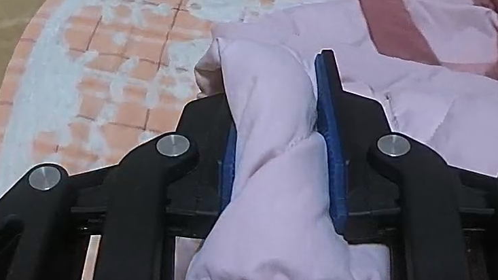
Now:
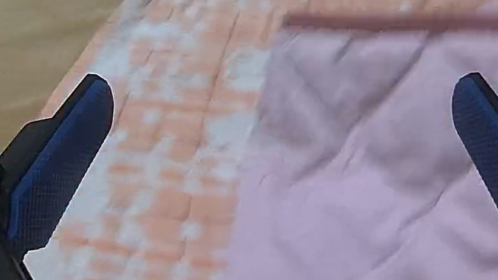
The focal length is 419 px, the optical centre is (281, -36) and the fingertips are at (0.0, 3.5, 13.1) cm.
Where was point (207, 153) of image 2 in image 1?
[167, 73]
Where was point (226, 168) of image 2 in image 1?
[183, 87]
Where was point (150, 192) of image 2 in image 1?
[114, 106]
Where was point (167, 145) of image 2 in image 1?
[132, 65]
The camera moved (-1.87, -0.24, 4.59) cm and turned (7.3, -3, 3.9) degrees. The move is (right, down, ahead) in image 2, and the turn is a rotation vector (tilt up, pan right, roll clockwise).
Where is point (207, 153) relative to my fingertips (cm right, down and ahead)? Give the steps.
Match in image 1: (167, 73)
Lens distortion: too large to triangulate
Estimated depth ≈ 33.7 cm
Right of the camera ≈ -6.5 cm
Down from the camera ≈ 16.6 cm
From the fingertips = (right, down, depth) - fingertips = (-6.5, 16.6, 33.7) - (0.0, 3.5, 13.1) = (-6.5, 13.1, 20.6) cm
If I closed now, would that point be between the fingertips? no
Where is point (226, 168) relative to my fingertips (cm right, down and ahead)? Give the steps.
Match in image 1: (183, 87)
Lens distortion: too large to triangulate
Estimated depth ≈ 32.7 cm
Right of the camera ≈ -4.7 cm
Down from the camera ≈ 17.5 cm
From the fingertips = (right, down, depth) - fingertips = (-4.7, 17.5, 32.7) - (0.0, 3.5, 13.1) = (-4.7, 14.0, 19.6) cm
If I closed now, would that point be between the fingertips? no
